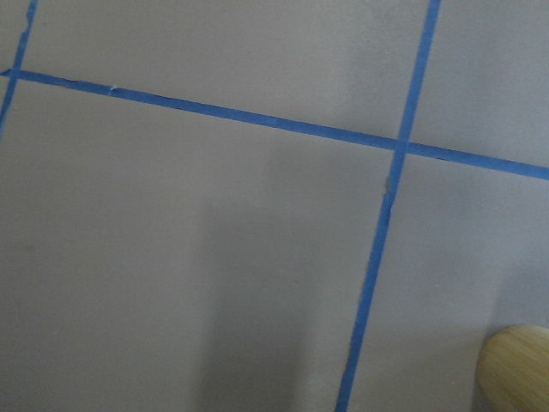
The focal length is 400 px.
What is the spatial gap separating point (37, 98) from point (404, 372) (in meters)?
0.444

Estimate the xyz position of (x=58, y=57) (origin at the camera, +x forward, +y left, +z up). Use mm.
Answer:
(409, 224, 153)

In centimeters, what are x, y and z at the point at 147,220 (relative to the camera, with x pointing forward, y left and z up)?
(38.2, 12.3, -1.5)

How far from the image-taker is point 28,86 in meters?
0.412

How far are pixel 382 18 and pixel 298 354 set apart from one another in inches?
12.39

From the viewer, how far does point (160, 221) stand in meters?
0.380

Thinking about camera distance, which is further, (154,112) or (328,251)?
(154,112)

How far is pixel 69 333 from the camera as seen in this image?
385 mm

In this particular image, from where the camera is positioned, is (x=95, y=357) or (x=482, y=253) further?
(x=95, y=357)

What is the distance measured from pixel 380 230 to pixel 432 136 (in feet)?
0.310

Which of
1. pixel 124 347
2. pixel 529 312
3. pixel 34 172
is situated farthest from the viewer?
pixel 34 172

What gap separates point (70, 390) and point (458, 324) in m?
0.364

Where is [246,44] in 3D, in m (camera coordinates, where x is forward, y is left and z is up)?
(0.381, 0.028, 0.154)

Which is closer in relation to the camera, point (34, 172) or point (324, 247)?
point (324, 247)

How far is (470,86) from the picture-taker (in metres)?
0.349

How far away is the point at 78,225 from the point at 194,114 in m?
0.159

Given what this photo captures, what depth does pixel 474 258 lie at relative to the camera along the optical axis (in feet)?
1.112

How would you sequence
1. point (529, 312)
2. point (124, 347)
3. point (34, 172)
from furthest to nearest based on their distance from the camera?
point (34, 172) > point (124, 347) > point (529, 312)

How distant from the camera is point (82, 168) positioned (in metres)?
0.396

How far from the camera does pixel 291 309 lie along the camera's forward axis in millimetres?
357

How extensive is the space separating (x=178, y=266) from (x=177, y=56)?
205 millimetres

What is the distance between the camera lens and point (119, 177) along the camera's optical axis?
0.389m

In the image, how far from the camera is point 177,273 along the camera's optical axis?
1.227ft
